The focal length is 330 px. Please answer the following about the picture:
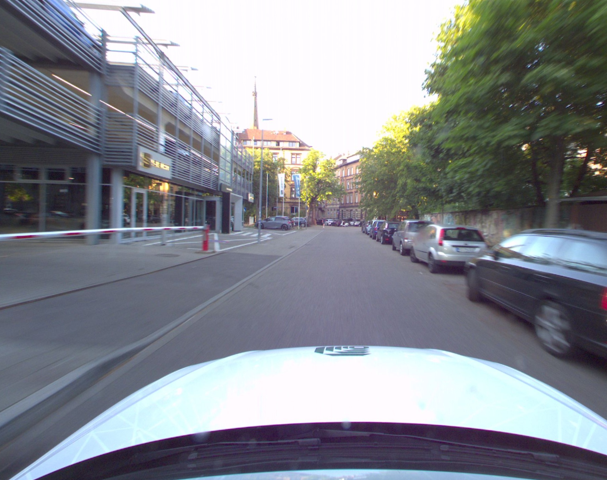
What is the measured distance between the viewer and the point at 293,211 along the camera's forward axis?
75.0 m

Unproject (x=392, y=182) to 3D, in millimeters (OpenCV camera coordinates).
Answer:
(9036, -5694, 32273)

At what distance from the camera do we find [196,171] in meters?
21.9

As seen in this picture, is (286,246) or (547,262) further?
(286,246)

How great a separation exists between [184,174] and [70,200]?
31.4 feet

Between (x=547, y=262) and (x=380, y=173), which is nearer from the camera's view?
(x=547, y=262)

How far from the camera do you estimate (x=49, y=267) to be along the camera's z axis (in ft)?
31.1

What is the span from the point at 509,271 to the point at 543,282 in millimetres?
864

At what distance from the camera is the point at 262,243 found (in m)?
20.3

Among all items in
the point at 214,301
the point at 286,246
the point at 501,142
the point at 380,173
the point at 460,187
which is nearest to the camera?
the point at 214,301

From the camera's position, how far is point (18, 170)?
48.7ft

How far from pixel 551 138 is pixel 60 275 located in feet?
42.6

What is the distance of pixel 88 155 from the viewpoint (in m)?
14.0

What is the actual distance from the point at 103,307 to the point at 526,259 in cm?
648

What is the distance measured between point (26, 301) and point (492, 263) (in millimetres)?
7554

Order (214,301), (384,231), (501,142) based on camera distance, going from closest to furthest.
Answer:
(214,301)
(501,142)
(384,231)

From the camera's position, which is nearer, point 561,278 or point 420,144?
point 561,278

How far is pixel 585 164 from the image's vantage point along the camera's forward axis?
1337 cm

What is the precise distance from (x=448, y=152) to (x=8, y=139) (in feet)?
56.8

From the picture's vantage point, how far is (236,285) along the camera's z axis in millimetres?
7860

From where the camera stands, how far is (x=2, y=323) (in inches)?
188

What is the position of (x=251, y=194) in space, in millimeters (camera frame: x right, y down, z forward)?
(-5902, -5411, 39833)

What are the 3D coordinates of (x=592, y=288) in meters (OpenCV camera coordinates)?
(2.93, 0.49, 3.11)
